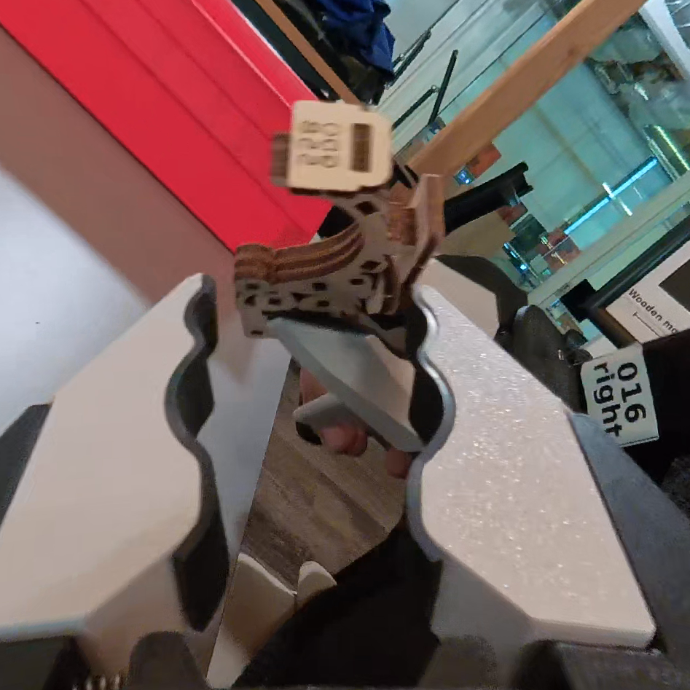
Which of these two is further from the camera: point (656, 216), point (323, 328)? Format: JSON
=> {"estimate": "point (656, 216)"}
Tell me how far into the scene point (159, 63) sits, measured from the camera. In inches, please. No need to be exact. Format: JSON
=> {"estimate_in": 14}
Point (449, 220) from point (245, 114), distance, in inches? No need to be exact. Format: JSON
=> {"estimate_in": 72}
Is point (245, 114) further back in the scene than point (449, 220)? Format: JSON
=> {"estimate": false}
